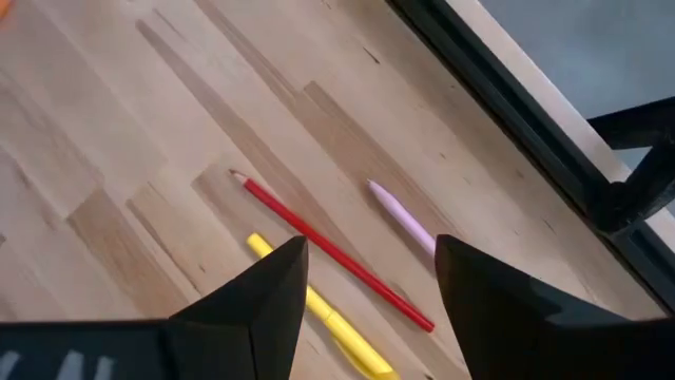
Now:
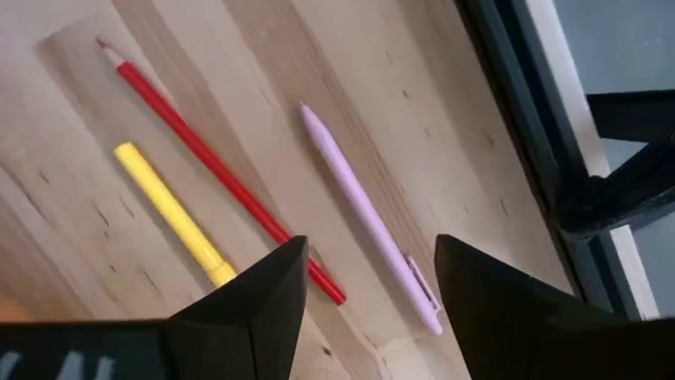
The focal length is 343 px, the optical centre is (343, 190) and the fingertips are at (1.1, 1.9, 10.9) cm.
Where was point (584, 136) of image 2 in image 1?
[596, 154]
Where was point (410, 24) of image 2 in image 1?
[432, 106]
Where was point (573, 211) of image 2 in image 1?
[603, 214]
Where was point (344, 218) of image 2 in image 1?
[418, 258]
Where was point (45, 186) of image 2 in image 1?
[203, 274]
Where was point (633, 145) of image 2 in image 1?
[643, 150]
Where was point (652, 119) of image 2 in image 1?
[655, 126]
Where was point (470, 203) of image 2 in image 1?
[518, 226]
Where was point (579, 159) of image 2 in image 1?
[597, 173]
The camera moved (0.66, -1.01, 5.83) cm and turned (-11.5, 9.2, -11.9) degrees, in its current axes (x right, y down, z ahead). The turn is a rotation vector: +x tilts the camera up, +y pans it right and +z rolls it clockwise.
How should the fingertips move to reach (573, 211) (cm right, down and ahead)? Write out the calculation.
In image 1: (603, 214)
Lens distortion: small
With the camera's turn undone = (603, 214) rotated by (11.5, -9.2, 11.9) degrees = (521, 189)
Shift in x = 521 − 573 = -52 px
Pixels from centre = 521 − 343 = 178 px
Depth = (focal length × move right − pixels from centre × move ahead) ÷ shift = (343 × 0.66 − 178 × 5.83) ÷ (-52) = (226.38 − 1037.74) ÷ (-52) = -811.36 ÷ (-52) = 15.6 cm
Right of the camera = (x − centre x) × depth ÷ focal length = (573 − 343) × 15.6 ÷ 343 = 10.5 cm
Down from the camera = (y − centre y) × depth ÷ focal length = (211 − 190) × 15.6 ÷ 343 = 1.0 cm
From the fingertips = (right, down, depth) − fingertips = (10.5, 1.0, 15.6) − (1.1, 1.9, 10.9) = (9.4, -0.9, 4.7) cm
Between the fingers? no
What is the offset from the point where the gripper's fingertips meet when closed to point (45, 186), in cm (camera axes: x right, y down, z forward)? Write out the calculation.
In image 1: (203, 274)
Lens distortion: small
With the camera's turn undone = (203, 274) rotated by (11.5, -9.2, 11.9) degrees = (129, 170)
Shift in x = 129 − 45 = 84 px
Pixels from centre = 129 − 343 = -214 px
Depth = (focal length × move right − pixels from centre × move ahead) ÷ shift = (343 × 0.66 − (-214) × 5.83) ÷ 84 = (226.38 − (-1247.62)) ÷ 84 = 1474 ÷ 84 = 17.5 cm
Right of the camera ≈ -15.4 cm
Down from the camera ≈ -0.2 cm
From the fingertips = (right, down, depth) − fingertips = (-15.4, -0.2, 17.5) − (1.1, 1.9, 10.9) = (-16.5, -2.1, 6.6) cm
Between the fingers? no
